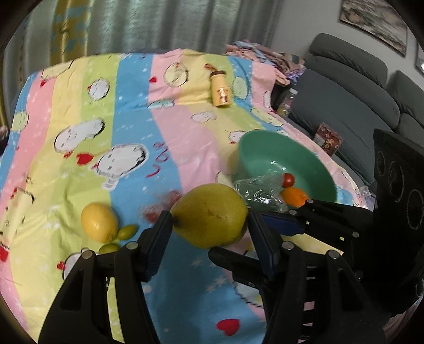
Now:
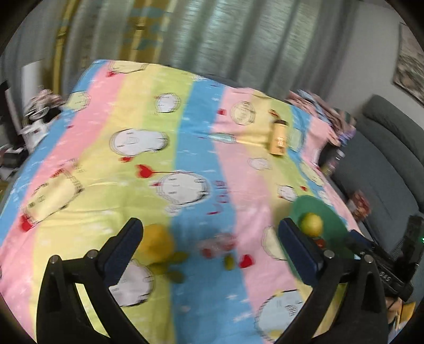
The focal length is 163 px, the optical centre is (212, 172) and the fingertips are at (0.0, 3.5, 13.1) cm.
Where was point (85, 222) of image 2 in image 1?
[39, 226]
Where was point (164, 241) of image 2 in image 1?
[105, 217]
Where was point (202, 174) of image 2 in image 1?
[139, 142]
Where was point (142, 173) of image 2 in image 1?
[82, 160]
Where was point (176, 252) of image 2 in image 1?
[120, 225]
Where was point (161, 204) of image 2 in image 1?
[99, 182]
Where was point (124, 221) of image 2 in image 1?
[69, 210]
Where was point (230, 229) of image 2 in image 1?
[174, 185]
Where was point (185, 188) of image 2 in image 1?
[121, 160]
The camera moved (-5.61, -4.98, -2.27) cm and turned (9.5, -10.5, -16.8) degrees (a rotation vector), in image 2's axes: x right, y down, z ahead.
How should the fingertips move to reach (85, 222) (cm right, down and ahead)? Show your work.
Same point in image 1: (39, 226)
Lens distortion: too large to triangulate
Depth ≈ 19.1 cm
Right of the camera ≈ -20.3 cm
Down from the camera ≈ 8.0 cm
From the fingertips = (right, down, depth) - fingertips = (-20.3, 8.0, 19.1) - (0.0, 3.5, 13.1) = (-20.3, 4.5, 6.0) cm
Would the fingertips close on that exact spot? no
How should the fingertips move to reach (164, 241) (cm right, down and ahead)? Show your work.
Same point in image 1: (105, 217)
Lens distortion: too large to triangulate
Depth ≈ 20.8 cm
Right of the camera ≈ -6.8 cm
Down from the camera ≈ 9.6 cm
From the fingertips = (right, down, depth) - fingertips = (-6.8, 9.6, 20.8) - (0.0, 3.5, 13.1) = (-6.8, 6.1, 7.7) cm
Would the fingertips close on that exact spot? no
